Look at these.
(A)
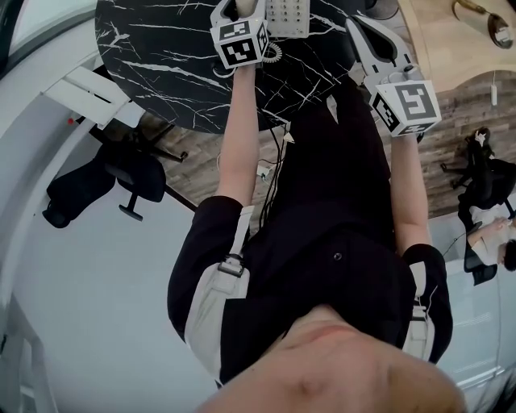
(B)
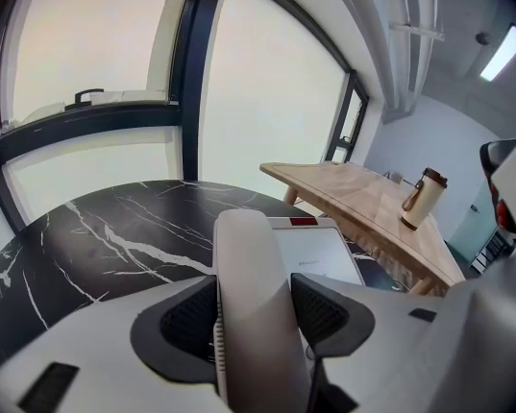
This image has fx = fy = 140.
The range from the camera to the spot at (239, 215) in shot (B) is 12.6 cm.
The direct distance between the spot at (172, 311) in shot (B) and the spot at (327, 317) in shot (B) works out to 8.2 cm.
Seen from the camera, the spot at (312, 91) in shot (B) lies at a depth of 99.9 cm.
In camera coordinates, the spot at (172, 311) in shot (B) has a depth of 5.7 cm.
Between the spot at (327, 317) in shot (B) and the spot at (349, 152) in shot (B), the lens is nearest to the spot at (327, 317) in shot (B).
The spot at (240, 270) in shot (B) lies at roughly 10.2 cm from the camera.
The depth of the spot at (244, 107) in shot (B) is 74.3 cm.
